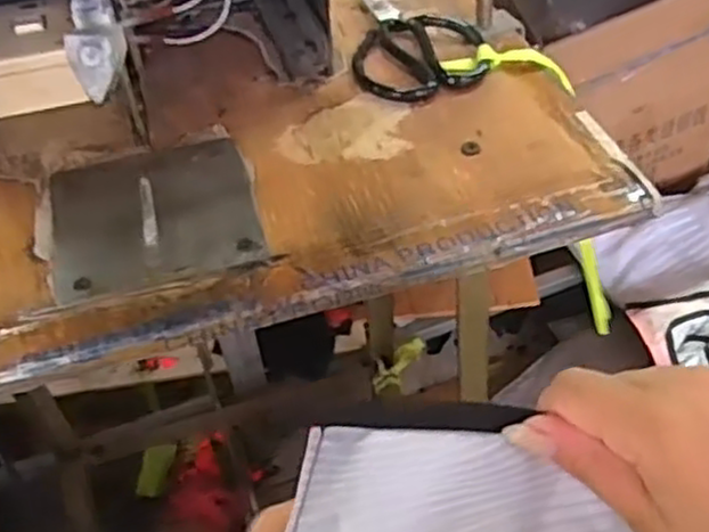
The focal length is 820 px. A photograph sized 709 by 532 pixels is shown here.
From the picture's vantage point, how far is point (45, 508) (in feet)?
3.232

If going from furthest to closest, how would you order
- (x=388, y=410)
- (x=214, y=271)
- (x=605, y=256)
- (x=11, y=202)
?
(x=605, y=256)
(x=388, y=410)
(x=11, y=202)
(x=214, y=271)

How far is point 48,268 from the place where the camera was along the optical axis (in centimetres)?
51.2

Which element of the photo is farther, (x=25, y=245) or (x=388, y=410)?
(x=388, y=410)

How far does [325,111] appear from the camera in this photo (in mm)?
614

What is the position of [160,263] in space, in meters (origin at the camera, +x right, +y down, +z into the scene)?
(-0.116, -0.001, 0.502)

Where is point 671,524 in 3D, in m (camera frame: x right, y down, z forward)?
(0.108, 0.088, 0.266)

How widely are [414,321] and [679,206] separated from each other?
0.457 m

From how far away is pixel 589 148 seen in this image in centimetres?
55.8

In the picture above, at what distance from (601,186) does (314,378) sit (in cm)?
73.0

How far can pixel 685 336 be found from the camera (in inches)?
42.21

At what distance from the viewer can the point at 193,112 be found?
0.622 meters

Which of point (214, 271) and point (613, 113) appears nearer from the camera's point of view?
point (214, 271)

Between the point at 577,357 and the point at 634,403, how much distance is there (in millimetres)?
1010

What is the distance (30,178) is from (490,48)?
1.145 ft

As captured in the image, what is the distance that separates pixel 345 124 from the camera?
0.600m

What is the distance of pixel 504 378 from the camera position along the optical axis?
1364 millimetres

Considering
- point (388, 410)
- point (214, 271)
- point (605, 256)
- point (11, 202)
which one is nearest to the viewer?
point (214, 271)

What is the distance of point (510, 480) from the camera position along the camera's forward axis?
0.979 ft

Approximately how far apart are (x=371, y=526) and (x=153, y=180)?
0.348 m

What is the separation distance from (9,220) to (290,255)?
188mm

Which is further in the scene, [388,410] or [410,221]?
[388,410]

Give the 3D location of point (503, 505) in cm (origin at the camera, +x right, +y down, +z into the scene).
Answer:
(5.5, 8.8, 29.4)
